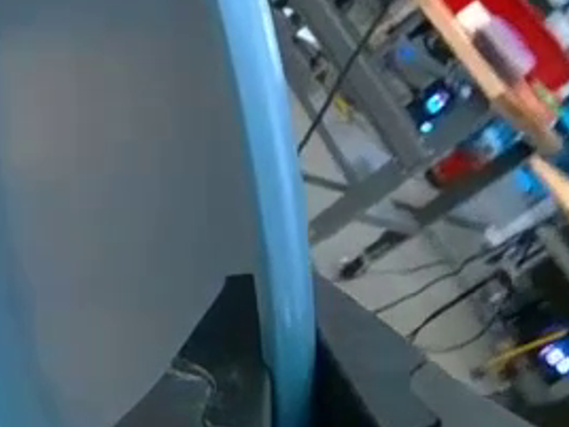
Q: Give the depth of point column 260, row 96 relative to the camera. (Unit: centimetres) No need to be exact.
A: Approx. 8 cm.
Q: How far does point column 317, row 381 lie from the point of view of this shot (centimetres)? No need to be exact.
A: Approx. 8 cm.
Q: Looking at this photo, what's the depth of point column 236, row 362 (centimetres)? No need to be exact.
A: Approx. 7 cm.
